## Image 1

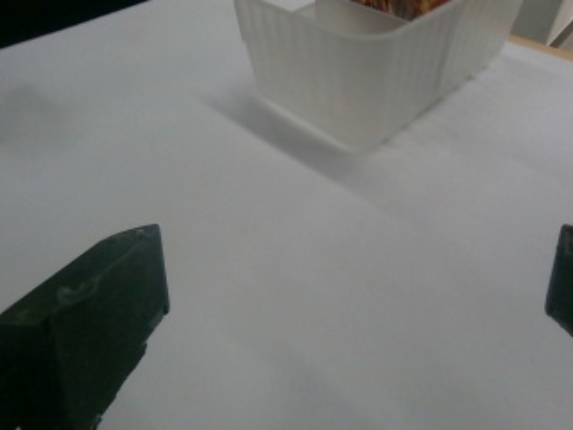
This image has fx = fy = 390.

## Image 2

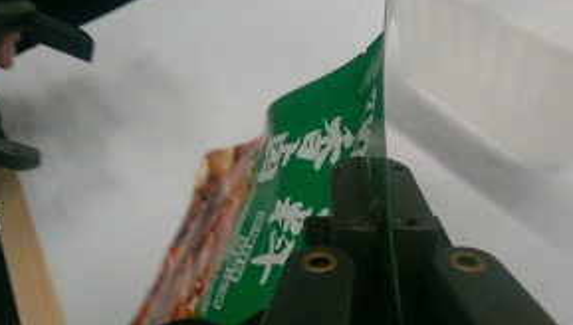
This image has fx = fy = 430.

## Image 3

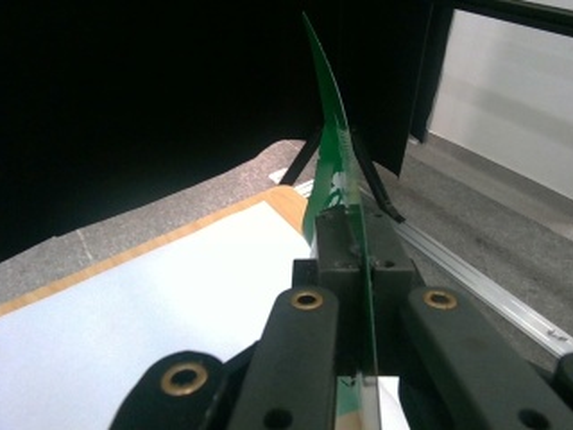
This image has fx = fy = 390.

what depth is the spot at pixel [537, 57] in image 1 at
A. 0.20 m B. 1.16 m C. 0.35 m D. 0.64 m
C
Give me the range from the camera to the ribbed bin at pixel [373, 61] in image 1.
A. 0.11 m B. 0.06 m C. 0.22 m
C
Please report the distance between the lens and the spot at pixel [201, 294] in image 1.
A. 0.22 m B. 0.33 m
A
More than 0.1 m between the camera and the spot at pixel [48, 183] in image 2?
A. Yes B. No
A
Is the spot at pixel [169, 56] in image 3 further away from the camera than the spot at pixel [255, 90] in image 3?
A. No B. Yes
A
